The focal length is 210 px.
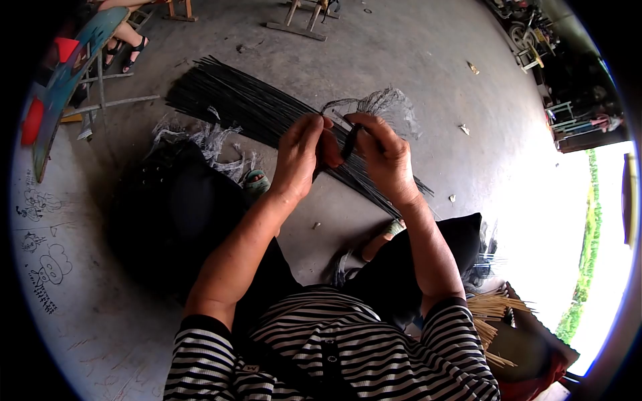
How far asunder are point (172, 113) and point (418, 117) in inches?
42.23

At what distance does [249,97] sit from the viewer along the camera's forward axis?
675 millimetres

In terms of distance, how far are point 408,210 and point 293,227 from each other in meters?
0.496

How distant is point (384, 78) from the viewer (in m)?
0.811

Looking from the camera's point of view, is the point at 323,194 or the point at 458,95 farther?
the point at 458,95

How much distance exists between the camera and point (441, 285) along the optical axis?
27.6 cm

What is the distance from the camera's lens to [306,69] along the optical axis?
739 millimetres

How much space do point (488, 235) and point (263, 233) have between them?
1227 mm

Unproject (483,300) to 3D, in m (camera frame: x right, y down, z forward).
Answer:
(0.636, 0.398, 0.554)

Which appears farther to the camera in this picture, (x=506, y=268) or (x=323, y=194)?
(x=506, y=268)

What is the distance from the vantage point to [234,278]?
0.854 ft

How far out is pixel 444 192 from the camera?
0.843 m

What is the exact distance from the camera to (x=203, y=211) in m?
0.256

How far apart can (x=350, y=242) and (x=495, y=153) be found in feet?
3.818

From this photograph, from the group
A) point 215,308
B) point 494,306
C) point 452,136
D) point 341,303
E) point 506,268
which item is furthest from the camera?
point 506,268

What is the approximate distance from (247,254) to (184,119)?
690mm

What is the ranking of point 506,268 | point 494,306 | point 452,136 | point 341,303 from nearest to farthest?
1. point 341,303
2. point 494,306
3. point 452,136
4. point 506,268

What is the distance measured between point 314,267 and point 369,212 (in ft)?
0.967

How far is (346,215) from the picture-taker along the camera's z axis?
75.5 cm

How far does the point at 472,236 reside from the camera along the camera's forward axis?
1.118 feet

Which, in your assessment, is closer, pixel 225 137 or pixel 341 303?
pixel 341 303

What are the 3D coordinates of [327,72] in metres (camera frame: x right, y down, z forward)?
(0.020, -0.544, 0.758)

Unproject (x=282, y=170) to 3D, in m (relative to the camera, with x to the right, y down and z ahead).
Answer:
(-0.052, -0.037, 0.257)
